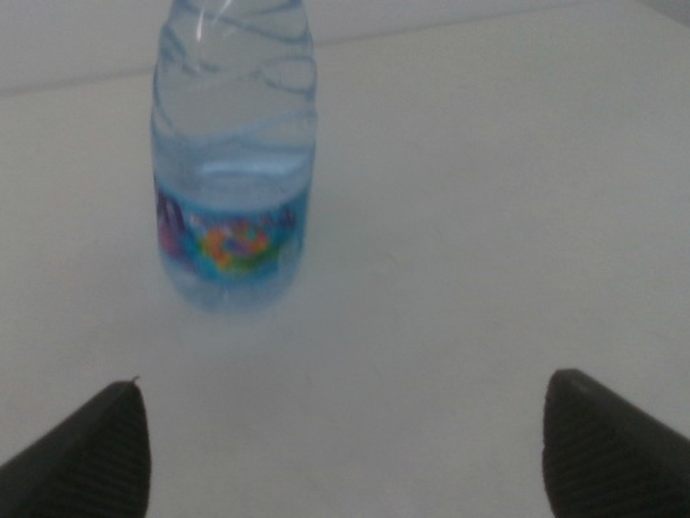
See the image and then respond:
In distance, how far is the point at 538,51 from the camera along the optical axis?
0.541m

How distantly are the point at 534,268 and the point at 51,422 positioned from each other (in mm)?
237

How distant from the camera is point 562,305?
0.323 metres

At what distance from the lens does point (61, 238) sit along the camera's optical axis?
12.04 inches

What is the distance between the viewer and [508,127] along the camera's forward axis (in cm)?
44.4

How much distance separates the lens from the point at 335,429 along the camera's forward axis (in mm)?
253

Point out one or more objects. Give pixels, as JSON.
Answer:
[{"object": "bottle", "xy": [232, 171]}]

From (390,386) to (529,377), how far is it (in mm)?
63

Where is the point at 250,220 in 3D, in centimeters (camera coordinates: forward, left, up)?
(25.5, 3.7, 1.5)

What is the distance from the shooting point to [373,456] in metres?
0.247

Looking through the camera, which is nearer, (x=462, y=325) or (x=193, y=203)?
(x=193, y=203)

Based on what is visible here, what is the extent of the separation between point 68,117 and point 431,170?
8.53 inches

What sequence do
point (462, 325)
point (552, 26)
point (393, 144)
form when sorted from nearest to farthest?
point (462, 325) → point (393, 144) → point (552, 26)

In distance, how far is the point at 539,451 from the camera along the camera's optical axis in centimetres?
26.0

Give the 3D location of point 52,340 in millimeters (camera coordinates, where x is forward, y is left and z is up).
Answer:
(262, 119, -33)

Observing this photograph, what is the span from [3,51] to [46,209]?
125 millimetres

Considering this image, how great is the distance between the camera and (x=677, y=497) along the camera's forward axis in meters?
0.080

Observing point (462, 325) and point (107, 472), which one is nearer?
point (107, 472)
